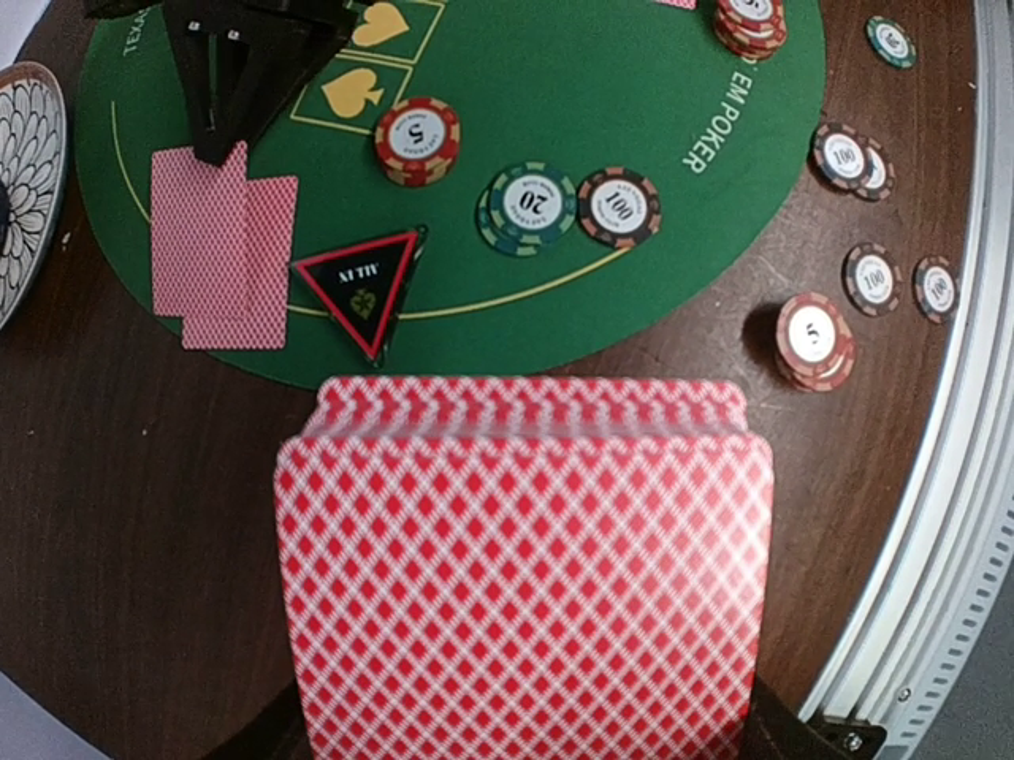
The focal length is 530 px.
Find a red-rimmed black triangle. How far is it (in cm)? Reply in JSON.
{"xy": [362, 284], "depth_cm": 23.0}
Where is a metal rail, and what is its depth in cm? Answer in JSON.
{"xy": [951, 524], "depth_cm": 24.5}
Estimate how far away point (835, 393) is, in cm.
24.4
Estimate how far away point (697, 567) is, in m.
0.062
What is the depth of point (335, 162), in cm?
23.8
